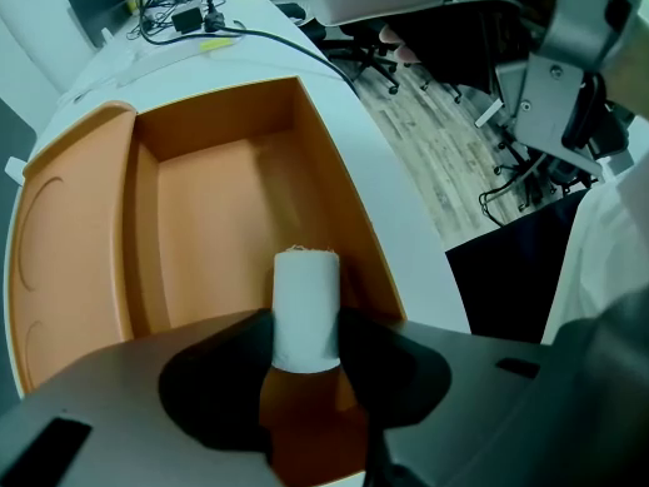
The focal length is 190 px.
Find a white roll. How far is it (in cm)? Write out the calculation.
Pixel: (306, 291)
Edges: (271, 310), (339, 310)
Apparent size = 339 − 271 = 68 px
Real size ≈ 3.6 cm
Depth = focal length × real size / apparent size = 190 × 3.6 / 68 = 10.1 cm
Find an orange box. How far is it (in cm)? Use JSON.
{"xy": [338, 193], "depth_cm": 11.5}
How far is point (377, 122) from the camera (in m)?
1.260
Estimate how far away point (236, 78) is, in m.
0.207
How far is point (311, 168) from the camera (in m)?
0.150
